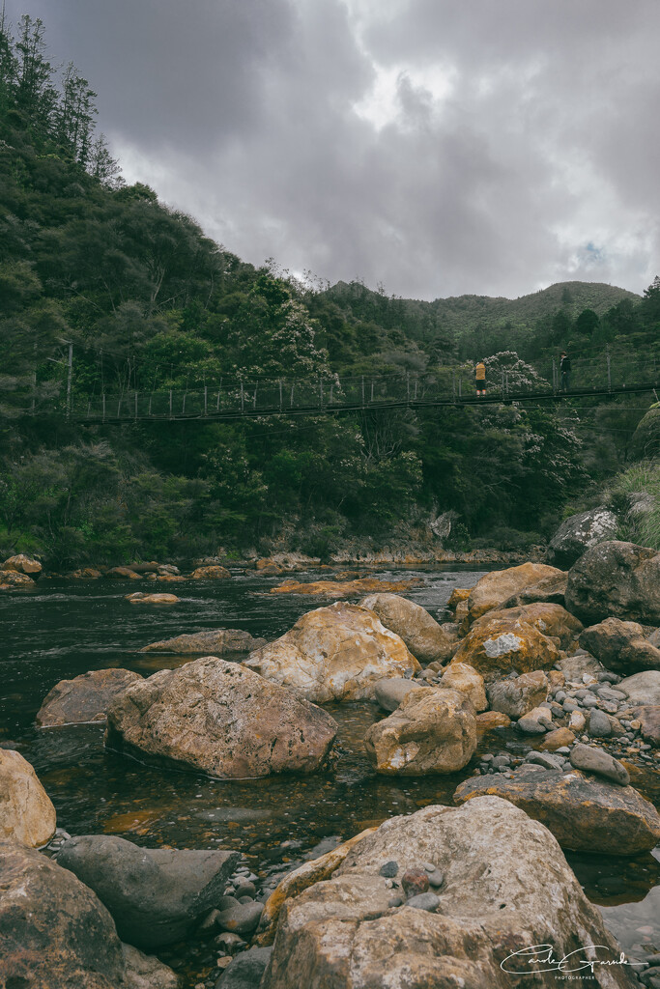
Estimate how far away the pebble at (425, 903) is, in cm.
210.9
